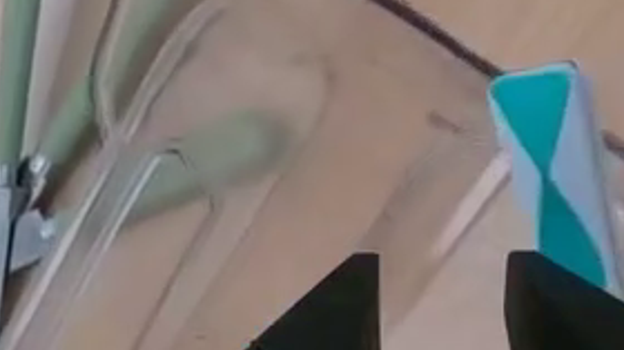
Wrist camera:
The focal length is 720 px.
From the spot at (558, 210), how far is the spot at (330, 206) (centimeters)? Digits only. 12.3
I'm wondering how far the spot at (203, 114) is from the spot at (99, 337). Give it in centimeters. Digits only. 9.5
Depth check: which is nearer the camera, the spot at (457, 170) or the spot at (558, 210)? spot at (558, 210)
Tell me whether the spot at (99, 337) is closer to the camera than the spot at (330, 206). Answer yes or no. no
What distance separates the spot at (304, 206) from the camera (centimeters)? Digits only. 24.1
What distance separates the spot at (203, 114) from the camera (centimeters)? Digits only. 26.5
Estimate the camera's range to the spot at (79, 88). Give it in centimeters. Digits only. 29.9
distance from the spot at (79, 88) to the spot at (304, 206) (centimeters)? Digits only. 11.7
